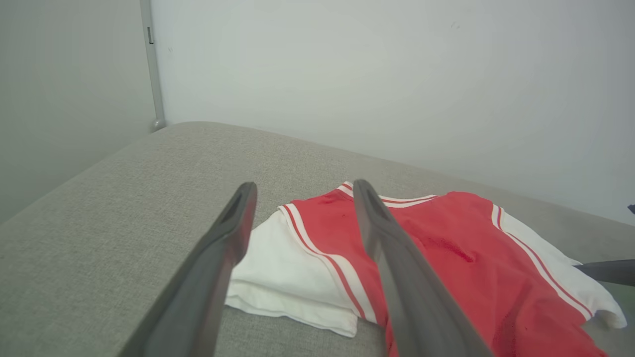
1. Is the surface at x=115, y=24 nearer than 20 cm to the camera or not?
No.
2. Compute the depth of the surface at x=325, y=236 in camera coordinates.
Approx. 23.6 cm.
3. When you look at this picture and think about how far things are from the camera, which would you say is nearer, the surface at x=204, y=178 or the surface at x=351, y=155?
The surface at x=204, y=178.
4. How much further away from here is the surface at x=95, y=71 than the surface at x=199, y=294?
Approx. 38.8 cm.
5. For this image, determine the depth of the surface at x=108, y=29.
Approx. 45.0 cm.
